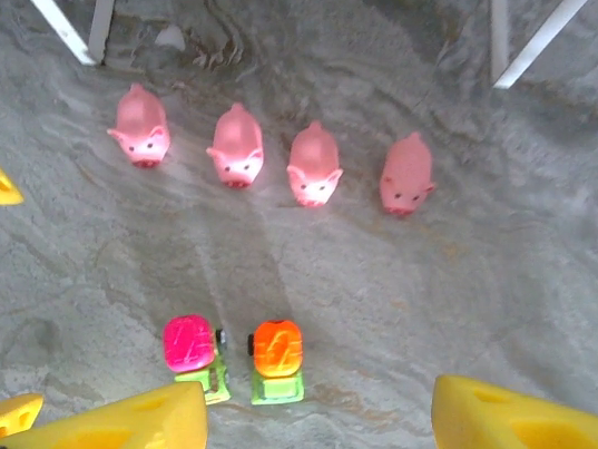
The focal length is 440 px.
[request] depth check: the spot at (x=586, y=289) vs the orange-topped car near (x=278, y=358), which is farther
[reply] spot at (x=586, y=289)
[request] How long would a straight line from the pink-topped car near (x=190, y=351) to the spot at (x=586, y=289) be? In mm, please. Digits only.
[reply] 248
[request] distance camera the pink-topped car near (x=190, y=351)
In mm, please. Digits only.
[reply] 231
